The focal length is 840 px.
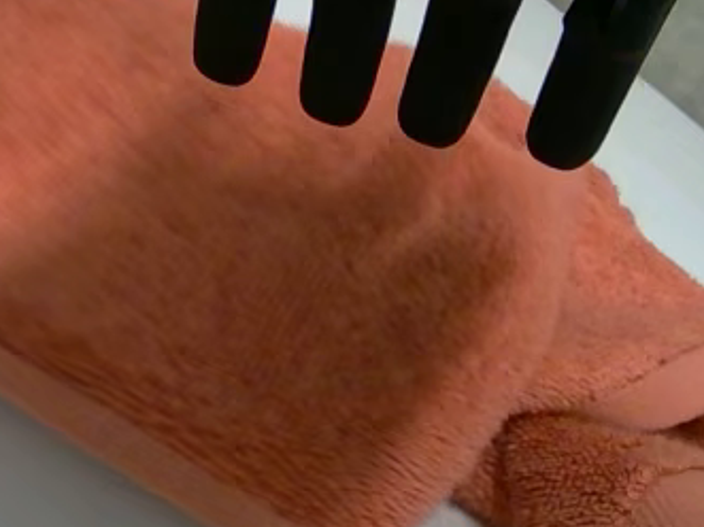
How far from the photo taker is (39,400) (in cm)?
14.9

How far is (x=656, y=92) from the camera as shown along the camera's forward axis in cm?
63.8

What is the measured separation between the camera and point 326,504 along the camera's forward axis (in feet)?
0.55

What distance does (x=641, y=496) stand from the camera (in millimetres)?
184

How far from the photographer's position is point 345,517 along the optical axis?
6.56 inches

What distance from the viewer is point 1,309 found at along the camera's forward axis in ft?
0.53

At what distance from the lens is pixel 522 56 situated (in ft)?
1.67

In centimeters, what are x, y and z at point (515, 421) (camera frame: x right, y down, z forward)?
(4.0, 3.9, 21.2)

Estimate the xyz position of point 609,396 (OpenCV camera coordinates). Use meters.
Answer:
(0.064, 0.034, 0.221)

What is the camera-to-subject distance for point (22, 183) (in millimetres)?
187

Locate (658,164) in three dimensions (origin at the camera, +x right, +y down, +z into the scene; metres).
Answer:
(0.169, -0.054, 0.501)

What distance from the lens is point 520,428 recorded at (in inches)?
8.24
